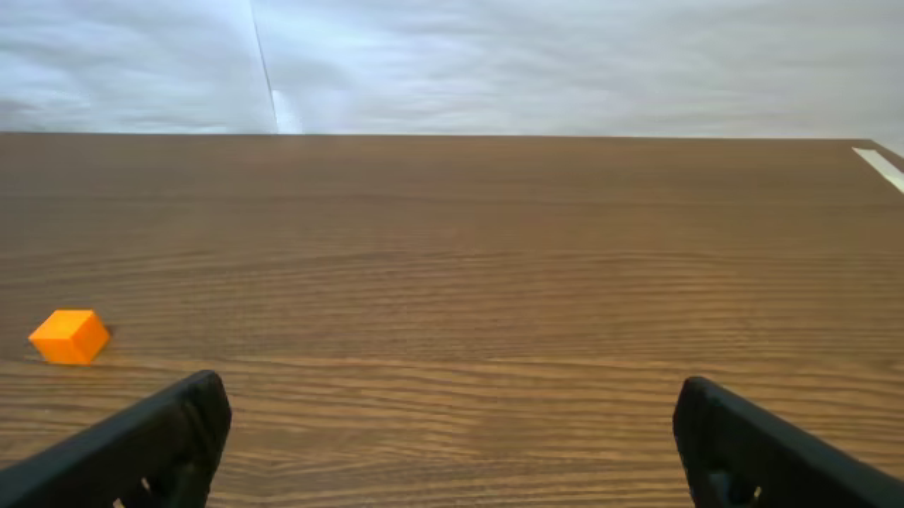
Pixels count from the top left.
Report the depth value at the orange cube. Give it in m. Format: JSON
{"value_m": 0.296}

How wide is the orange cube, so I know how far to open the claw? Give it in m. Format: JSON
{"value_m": 0.043}

